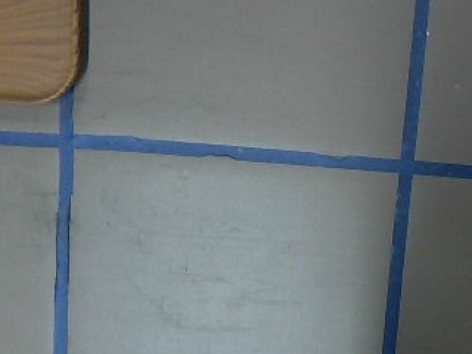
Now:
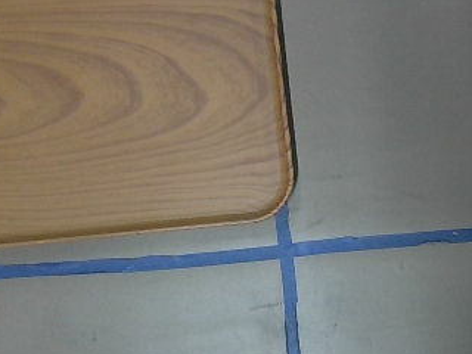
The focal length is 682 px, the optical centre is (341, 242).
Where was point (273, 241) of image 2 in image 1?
[54, 129]
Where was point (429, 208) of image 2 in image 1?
[218, 121]
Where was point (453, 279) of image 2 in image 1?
[233, 196]
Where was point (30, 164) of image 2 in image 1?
out of view
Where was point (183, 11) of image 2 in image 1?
out of view
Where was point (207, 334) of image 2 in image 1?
out of view
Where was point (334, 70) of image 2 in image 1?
out of view
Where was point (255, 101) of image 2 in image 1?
out of view
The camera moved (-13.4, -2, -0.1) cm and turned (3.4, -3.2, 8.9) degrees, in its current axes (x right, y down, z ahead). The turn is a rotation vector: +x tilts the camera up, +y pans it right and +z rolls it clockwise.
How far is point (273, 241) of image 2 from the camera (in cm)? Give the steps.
In image 1: (54, 129)
Lens distortion: small
Corrected for the turn = (54, 129) rotated by (-3.4, 3.2, -8.9) degrees = (89, 214)
Shift in x = 89 − 273 = -184 px
Pixels from centre = 89 − 341 = -252 px
Depth = (focal length × move right − pixels from centre × move ahead) / shift = (682 × (-13.4) − (-252) × (-0.1)) / (-184) = (-9138.8 − 25.2) / (-184) = -9164 / (-184) = 49.8 cm
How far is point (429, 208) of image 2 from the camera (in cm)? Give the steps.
In image 1: (218, 121)
Lens distortion: small
Corrected for the turn = (218, 121) rotated by (-3.4, 3.2, -8.9) degrees = (244, 180)
Shift in x = 244 − 429 = -185 px
Pixels from centre = 244 − 341 = -97 px
Depth = (focal length × move right − pixels from centre × move ahead) / shift = (682 × (-13.4) − (-97) × (-0.1)) / (-185) = (-9138.8 − 9.7) / (-185) = -9148.5 / (-185) = 49.5 cm
